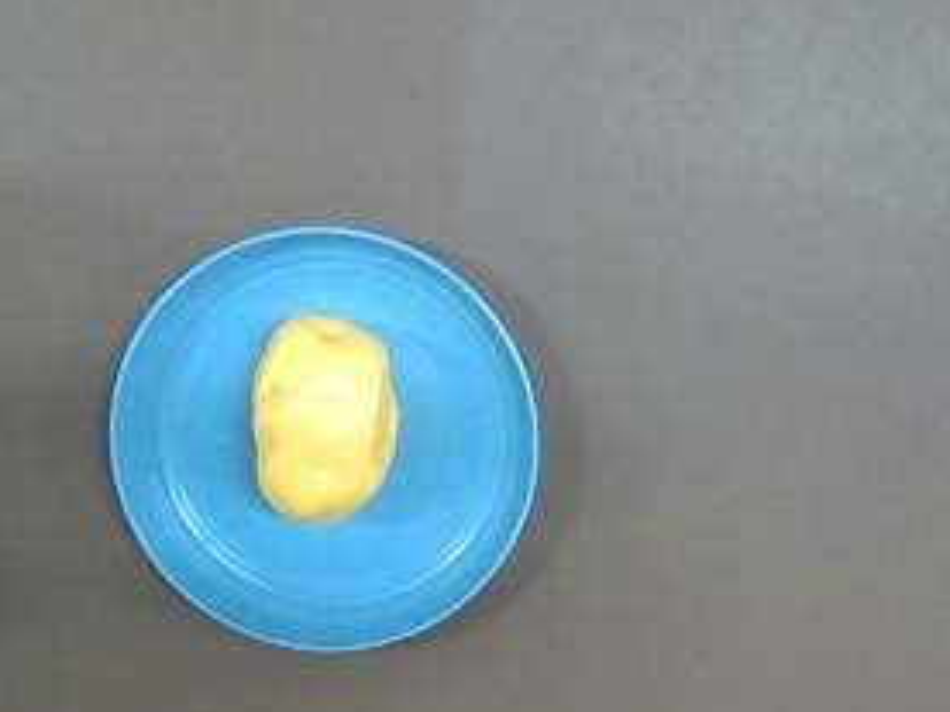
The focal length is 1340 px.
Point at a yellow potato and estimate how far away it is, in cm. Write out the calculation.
Location: (321, 417)
Opposite edges: (325, 318), (325, 521)
Span in the image = 521 − 318 = 203 px
Actual span ≈ 9.1 cm
Depth = focal length × actual span ÷ span in the image = 1340 × 9.1 ÷ 203 = 60.1 cm
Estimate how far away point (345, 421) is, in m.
0.582
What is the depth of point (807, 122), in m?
0.613
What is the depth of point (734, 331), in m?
0.629
